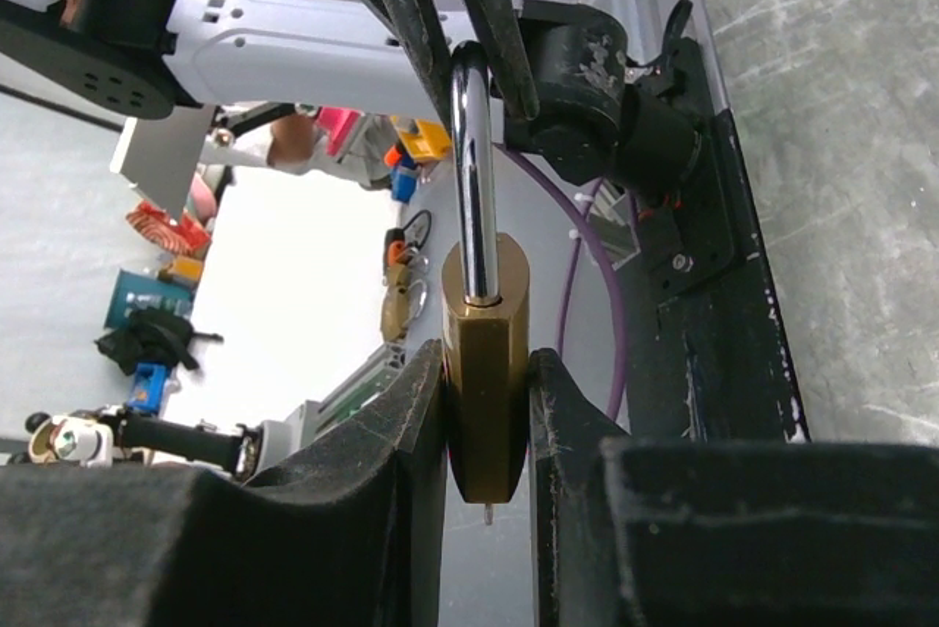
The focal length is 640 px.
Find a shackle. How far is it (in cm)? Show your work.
Location: (476, 149)
Opposite edges: (465, 43), (480, 305)
Size in the image = √((480 - 465)² + (305 - 43)²) = 262 px
Physical size ≈ 4.5 cm
Depth = focal length × physical size / size in the image = 640 × 4.5 / 262 = 11.0 cm
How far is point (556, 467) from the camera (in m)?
0.077
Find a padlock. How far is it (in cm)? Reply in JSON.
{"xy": [483, 310], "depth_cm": 11.1}
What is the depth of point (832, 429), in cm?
30.3
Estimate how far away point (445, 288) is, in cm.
11.7
